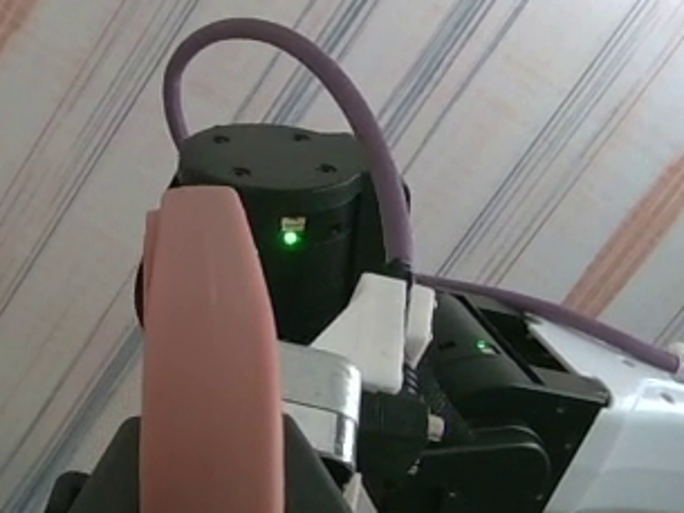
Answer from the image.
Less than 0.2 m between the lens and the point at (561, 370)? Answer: no
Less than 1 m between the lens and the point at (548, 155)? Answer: yes
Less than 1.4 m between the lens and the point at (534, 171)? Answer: yes
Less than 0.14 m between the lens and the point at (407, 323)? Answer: no
